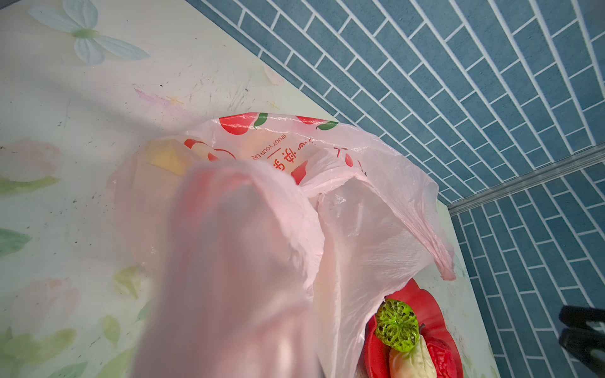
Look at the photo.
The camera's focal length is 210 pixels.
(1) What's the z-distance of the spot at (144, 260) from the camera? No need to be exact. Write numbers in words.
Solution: twenty-three centimetres
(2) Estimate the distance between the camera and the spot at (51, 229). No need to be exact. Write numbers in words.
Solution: twenty centimetres
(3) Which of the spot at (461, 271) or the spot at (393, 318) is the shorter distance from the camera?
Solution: the spot at (393, 318)
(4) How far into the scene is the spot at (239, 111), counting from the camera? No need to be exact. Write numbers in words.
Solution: thirty-nine centimetres
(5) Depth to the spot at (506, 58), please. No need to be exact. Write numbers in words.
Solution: forty-seven centimetres
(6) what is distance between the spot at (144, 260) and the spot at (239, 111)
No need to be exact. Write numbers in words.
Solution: twenty-eight centimetres
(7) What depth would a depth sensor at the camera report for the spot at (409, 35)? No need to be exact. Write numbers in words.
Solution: forty-six centimetres
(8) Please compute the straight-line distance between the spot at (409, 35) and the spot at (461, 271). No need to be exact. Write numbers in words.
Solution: sixty-seven centimetres
